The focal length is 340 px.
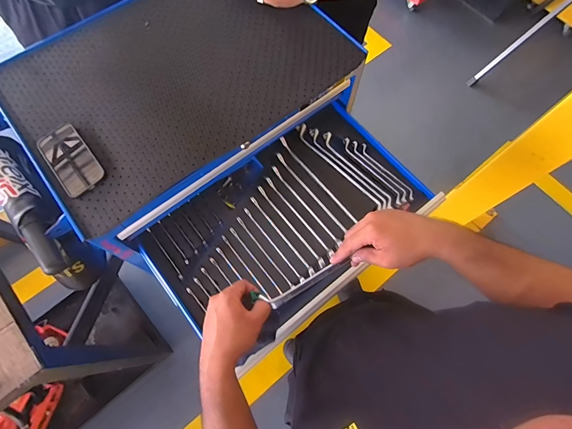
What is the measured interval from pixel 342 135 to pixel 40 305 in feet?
3.670

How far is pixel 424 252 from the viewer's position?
43.5cm

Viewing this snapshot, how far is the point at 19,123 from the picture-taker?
659mm

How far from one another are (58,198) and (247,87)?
0.417 m

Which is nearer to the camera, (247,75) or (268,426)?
(247,75)

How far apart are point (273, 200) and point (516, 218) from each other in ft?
4.605

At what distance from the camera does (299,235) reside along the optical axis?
0.747 metres

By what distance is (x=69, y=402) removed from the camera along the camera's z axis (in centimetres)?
127.2

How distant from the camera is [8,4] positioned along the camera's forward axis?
95.9 centimetres

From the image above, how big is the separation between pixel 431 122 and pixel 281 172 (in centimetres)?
156.2

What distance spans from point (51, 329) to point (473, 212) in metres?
1.959

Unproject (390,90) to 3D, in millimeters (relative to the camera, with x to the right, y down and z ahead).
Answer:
(630, -745, 2015)

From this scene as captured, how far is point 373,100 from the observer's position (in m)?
2.038

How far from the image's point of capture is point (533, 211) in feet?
5.194

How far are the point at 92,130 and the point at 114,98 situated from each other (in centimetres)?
7.8

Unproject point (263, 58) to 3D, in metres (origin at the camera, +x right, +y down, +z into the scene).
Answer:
(-0.047, -0.335, 0.721)

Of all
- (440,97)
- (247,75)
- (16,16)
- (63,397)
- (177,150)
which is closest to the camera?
(177,150)

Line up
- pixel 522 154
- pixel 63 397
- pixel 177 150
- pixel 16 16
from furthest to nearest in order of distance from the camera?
pixel 522 154
pixel 63 397
pixel 16 16
pixel 177 150

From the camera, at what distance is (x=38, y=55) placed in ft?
2.337

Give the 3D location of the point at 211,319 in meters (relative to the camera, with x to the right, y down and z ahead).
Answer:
(-0.104, 0.146, 0.469)

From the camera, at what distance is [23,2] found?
0.941 metres

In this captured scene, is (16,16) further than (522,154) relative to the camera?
No

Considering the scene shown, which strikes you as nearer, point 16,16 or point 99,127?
point 99,127
